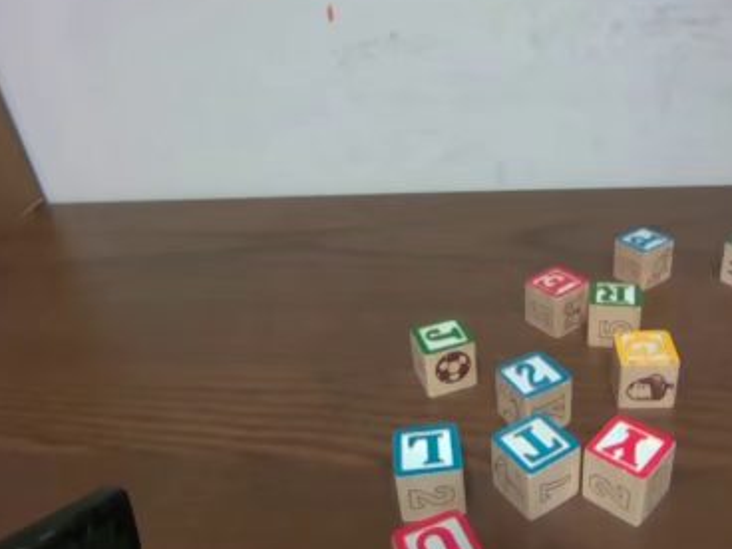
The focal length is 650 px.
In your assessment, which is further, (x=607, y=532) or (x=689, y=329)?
(x=689, y=329)

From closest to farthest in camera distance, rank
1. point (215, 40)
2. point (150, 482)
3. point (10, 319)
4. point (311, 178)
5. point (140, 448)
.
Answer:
point (150, 482) → point (140, 448) → point (10, 319) → point (215, 40) → point (311, 178)

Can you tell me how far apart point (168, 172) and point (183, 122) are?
60 millimetres

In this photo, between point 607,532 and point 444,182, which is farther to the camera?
point 444,182

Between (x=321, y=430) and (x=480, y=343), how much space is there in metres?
0.116

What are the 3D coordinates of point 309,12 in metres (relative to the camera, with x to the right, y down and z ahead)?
(-0.048, -0.229, 0.582)

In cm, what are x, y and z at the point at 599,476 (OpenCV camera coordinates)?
(10.3, 8.9, 27.3)

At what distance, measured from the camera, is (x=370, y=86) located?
1.965 feet

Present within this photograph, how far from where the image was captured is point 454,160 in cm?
61.3

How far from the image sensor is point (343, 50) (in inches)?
23.22

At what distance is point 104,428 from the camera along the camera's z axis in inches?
15.29

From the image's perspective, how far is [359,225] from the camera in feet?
1.912

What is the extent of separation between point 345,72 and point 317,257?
0.180 metres

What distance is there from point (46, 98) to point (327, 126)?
0.950 ft

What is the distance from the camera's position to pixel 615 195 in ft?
1.855

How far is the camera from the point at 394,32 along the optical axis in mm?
571

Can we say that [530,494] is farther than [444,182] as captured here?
No

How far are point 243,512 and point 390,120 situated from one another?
1.313ft

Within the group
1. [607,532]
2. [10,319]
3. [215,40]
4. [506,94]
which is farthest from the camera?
[215,40]

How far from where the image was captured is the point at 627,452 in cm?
26.8

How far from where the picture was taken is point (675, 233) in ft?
1.609

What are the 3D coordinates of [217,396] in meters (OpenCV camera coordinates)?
(-0.087, 0.074, 0.398)

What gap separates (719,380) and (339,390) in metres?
0.218
